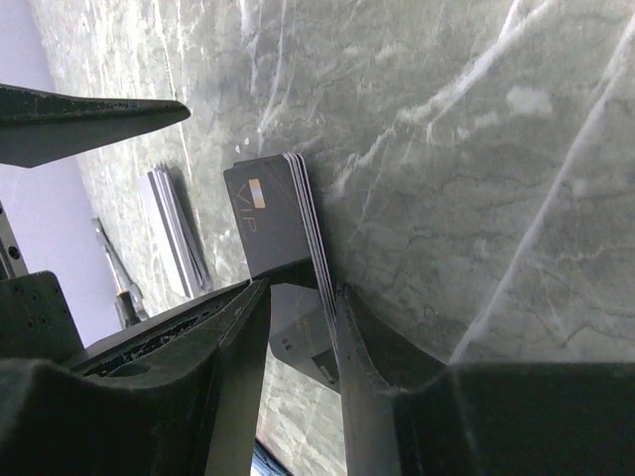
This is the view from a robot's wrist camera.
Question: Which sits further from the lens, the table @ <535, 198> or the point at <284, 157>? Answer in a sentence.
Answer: Between the point at <284, 157> and the table @ <535, 198>, the greater distance from the camera belongs to the point at <284, 157>.

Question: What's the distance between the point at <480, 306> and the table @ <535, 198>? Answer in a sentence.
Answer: Taking depth into account, the point at <480, 306> and the table @ <535, 198> are 1.3 inches apart.

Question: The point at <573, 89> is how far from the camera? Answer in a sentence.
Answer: The distance between the lens and the point at <573, 89> is 2.9 inches.

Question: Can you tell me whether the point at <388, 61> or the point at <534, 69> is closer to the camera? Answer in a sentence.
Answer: Looking at the point at <388, 61> and the point at <534, 69>, the camera sits closer to the point at <534, 69>.

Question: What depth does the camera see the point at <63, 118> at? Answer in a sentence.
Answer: The range from the camera to the point at <63, 118> is 5.8 inches.

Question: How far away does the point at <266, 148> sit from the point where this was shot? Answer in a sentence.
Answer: The distance between the lens and the point at <266, 148> is 6.6 inches.

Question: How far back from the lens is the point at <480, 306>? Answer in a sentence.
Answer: The estimated depth of the point at <480, 306> from the camera is 4.2 inches.

